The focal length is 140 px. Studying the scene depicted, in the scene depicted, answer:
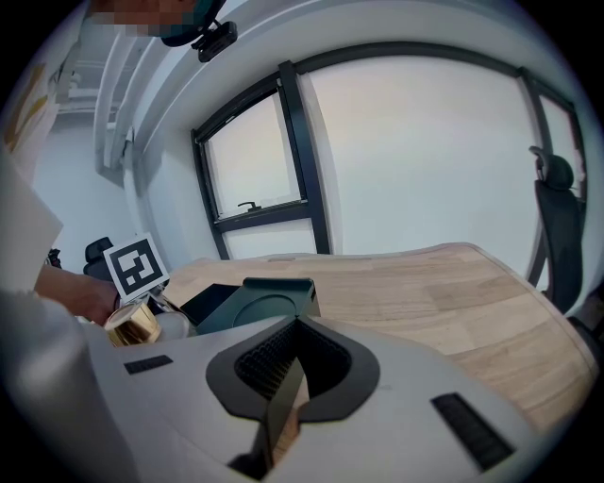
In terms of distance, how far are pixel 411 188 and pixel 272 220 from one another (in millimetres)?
780

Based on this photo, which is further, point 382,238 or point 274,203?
point 274,203

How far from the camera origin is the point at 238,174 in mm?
878

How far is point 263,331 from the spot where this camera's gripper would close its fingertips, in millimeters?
30

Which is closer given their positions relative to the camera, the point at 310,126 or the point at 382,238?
the point at 310,126

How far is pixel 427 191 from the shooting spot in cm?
53.6

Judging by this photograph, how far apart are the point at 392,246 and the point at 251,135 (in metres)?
1.06

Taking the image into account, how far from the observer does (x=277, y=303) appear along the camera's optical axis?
179mm

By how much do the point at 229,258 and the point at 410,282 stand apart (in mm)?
1224

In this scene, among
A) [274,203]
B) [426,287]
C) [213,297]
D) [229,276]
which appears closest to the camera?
[426,287]

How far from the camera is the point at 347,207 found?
0.72 m

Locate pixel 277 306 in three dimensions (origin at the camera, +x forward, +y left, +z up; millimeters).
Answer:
(174, 29, -80)

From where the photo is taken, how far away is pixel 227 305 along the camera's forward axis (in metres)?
0.19

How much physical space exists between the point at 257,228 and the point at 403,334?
3.019ft

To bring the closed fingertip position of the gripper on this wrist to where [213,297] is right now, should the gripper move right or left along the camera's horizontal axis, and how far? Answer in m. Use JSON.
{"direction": "left", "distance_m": 0.197}

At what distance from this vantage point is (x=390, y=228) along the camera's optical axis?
672 mm

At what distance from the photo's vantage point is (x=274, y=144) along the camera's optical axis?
72.5 cm

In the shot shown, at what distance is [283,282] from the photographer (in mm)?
210

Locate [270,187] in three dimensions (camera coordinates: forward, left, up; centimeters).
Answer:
(83.2, 18.5, 35.0)

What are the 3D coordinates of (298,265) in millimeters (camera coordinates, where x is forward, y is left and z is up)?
(446, 6, -68)

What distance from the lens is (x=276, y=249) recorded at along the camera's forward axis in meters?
0.94

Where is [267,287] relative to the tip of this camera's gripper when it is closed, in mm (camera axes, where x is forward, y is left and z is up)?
(113, 46, -16)

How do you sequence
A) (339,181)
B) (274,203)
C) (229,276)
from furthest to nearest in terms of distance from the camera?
(274,203) → (339,181) → (229,276)

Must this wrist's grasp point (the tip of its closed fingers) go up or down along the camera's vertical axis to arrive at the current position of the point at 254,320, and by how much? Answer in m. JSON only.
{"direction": "down", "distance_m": 0.038}

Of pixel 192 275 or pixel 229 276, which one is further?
pixel 192 275

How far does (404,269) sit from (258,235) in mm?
856

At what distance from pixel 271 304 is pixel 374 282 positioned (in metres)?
0.23
